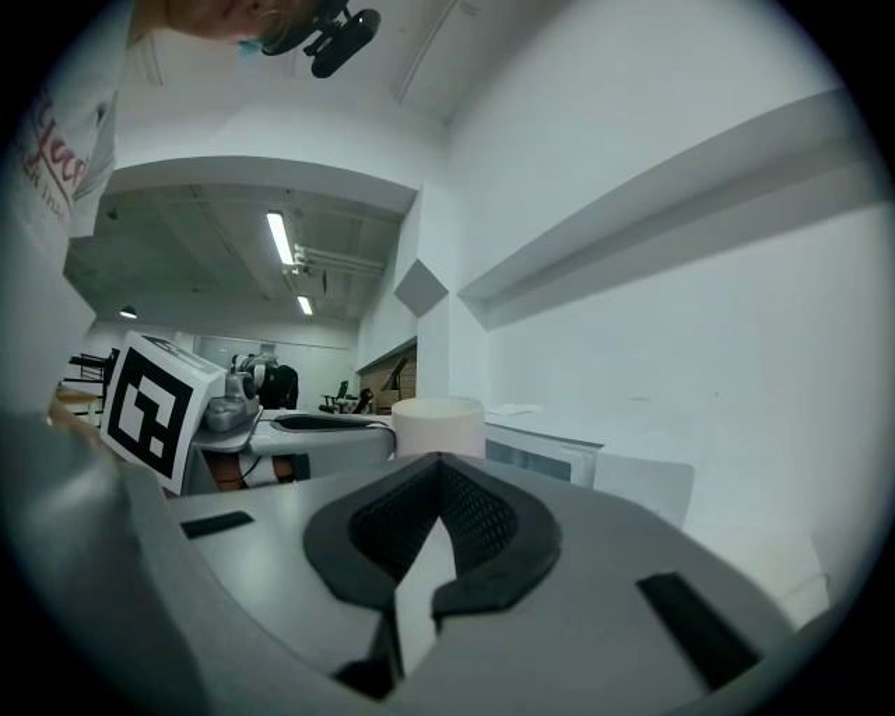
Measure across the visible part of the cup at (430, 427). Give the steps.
Actual span ≈ 7.8 cm
Edge pixels: (392, 427), (484, 427)
Span in pixels = 484 − 392 = 92 px
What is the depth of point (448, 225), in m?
0.964
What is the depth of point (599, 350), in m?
0.501
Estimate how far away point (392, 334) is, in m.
2.145
